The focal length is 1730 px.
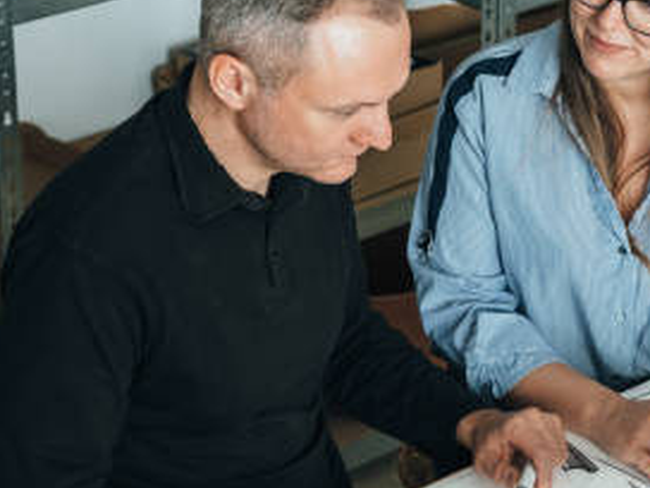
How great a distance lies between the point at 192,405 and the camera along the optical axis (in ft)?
5.65

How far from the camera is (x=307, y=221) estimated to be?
5.89 ft

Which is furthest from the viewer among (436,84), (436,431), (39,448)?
(436,84)

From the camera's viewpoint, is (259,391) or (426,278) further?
(426,278)

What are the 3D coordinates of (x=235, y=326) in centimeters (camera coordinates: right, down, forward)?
(-9, 8, 170)

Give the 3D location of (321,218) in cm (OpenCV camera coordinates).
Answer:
(0, -3, 183)

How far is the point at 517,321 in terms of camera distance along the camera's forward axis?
212 cm

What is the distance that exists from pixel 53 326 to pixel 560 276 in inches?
30.9

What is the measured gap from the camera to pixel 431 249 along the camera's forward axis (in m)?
2.18

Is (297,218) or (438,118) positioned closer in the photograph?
(297,218)

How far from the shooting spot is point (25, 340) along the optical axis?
1559 mm

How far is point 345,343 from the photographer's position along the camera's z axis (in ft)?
6.61

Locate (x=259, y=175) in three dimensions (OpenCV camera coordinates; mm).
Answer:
(-64, -66, 1699)

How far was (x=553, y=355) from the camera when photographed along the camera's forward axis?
208 cm

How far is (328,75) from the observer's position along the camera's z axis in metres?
1.57

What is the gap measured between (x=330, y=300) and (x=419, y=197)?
1.36 ft

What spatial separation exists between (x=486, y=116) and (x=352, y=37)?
60 cm

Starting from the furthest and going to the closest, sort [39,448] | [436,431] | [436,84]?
[436,84] → [436,431] → [39,448]

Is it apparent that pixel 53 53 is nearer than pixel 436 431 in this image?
No

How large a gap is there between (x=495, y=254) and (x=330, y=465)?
39 cm

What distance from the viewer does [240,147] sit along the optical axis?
167 centimetres

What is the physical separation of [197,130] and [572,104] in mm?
609

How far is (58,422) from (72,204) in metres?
0.21
